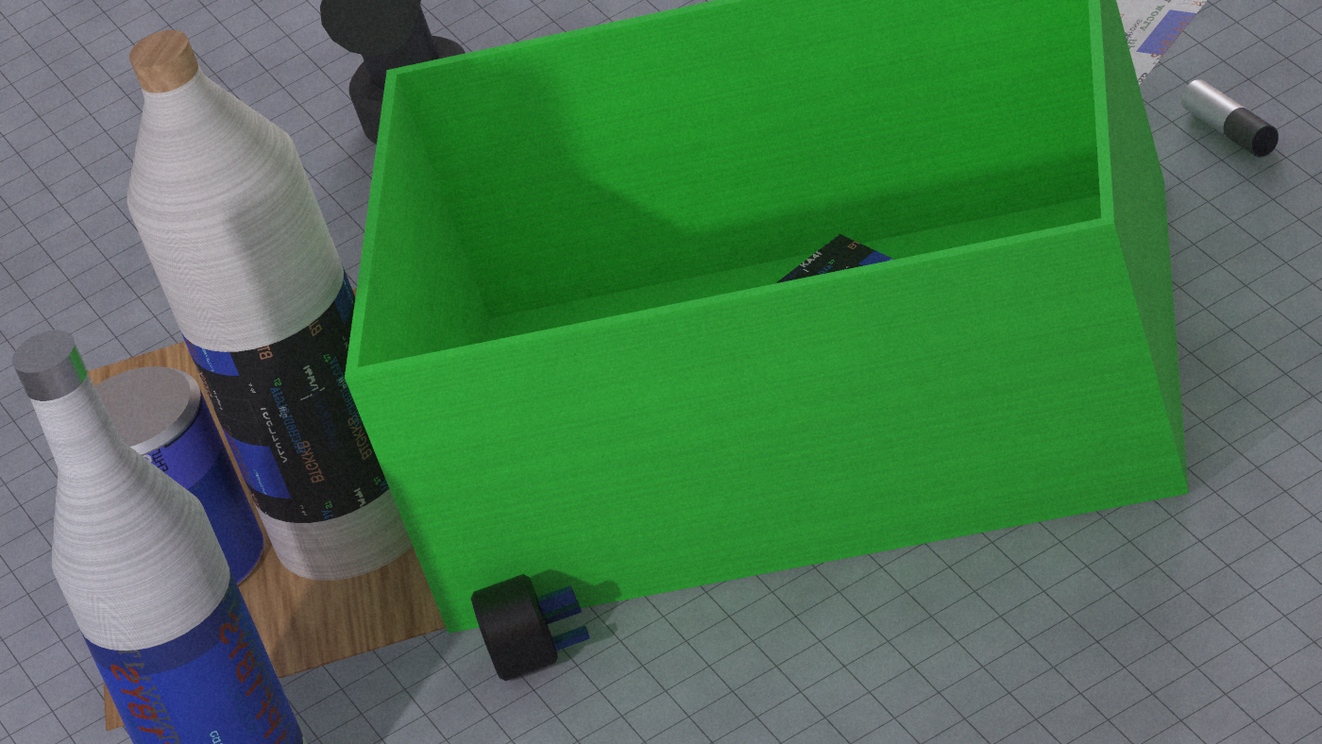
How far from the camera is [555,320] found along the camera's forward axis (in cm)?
262.9

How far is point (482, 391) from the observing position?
7.721ft

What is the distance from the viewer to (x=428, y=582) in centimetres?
243.1

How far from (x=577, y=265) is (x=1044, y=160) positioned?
26.0 centimetres

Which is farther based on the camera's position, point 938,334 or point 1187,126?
point 1187,126

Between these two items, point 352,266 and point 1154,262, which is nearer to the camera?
point 1154,262

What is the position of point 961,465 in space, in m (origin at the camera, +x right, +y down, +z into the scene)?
(0.147, 0.045, 2.372)

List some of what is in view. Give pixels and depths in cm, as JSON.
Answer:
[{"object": "battery", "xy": [1229, 118], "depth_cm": 258.1}]

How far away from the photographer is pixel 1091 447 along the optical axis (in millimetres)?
2362

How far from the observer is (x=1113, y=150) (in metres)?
2.343

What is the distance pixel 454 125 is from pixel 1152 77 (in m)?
0.390

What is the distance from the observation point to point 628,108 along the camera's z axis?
100.67 inches

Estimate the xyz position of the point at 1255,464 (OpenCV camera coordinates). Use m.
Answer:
(0.292, 0.045, 2.383)

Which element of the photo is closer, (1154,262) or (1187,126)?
(1154,262)

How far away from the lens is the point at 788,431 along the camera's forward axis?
236.2 centimetres

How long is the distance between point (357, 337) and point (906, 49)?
0.350 m

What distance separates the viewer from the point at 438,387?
235.3 centimetres

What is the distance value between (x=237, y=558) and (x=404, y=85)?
264 millimetres
